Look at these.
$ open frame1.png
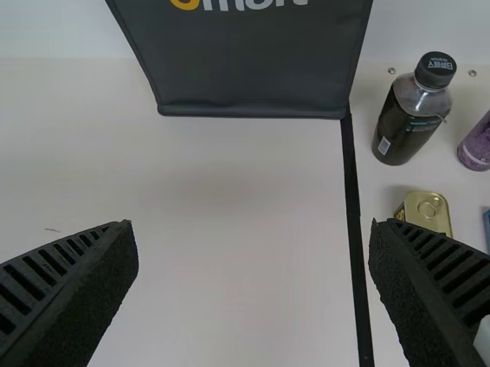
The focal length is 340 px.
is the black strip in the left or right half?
right
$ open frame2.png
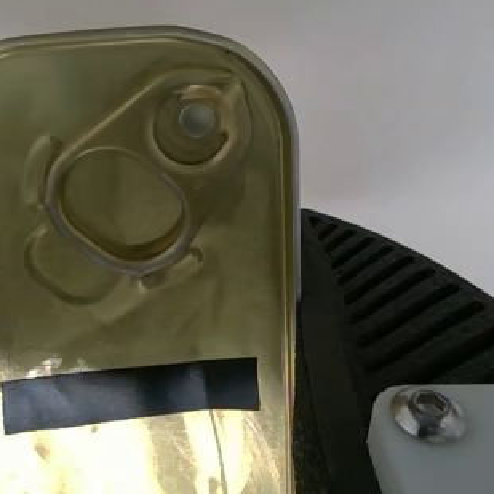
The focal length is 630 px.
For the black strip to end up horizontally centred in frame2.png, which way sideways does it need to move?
right
